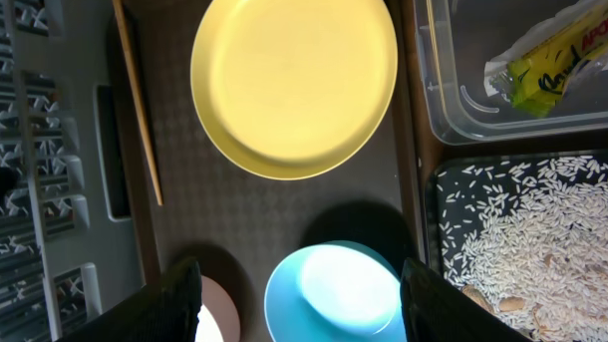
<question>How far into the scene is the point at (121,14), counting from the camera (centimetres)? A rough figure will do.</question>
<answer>It's about 33 centimetres away.</answer>
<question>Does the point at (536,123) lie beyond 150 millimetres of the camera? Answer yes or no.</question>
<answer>Yes</answer>
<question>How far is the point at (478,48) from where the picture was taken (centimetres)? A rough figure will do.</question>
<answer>Somewhere near 23 centimetres.</answer>
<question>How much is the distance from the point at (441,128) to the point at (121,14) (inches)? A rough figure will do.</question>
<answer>Around 13 inches.</answer>
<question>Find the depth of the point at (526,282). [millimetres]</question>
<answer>Somewhere near 240 millimetres.</answer>
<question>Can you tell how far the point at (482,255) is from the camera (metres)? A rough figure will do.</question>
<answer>Around 0.25 metres.</answer>
